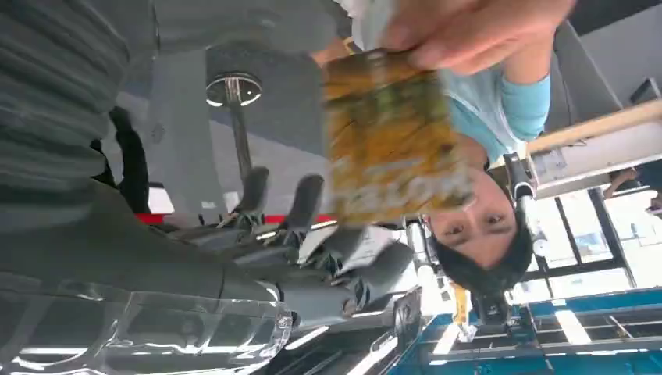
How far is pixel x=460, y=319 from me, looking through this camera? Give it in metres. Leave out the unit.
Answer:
1.81
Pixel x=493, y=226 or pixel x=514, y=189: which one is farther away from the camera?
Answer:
pixel x=514, y=189
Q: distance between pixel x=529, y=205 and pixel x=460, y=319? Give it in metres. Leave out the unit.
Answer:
0.71
